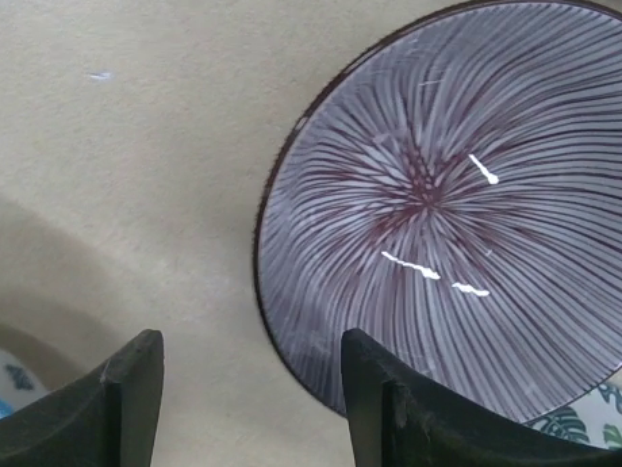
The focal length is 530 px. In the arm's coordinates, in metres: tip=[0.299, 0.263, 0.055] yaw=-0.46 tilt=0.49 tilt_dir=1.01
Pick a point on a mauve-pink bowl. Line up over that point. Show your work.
Mauve-pink bowl: pixel (476, 207)
Going straight down, the gripper lands at: (245, 278)
Gap right in the picture ≈ 0.072 m
Gap up in the picture ≈ 0.030 m
Picture right, in the arm's axes = (cos(yaw), sin(yaw)) = (cos(-0.46), sin(-0.46)) = (0.896, -0.444)
Picture up, in the arm's axes = (-sin(yaw), cos(yaw)) = (0.444, 0.896)
Move = gap right · picture right + gap up · picture up = 0.072 · (0.896, -0.444) + 0.030 · (0.444, 0.896) = (0.078, -0.005) m
Target = tip + move = (0.299, 0.263) + (0.078, -0.005) = (0.377, 0.258) m
Distance to move = √(0.078² + (-0.005)²) = 0.078 m
Lined up to begin with (within 0.02 m)? 0.078 ≥ 0.02, so no
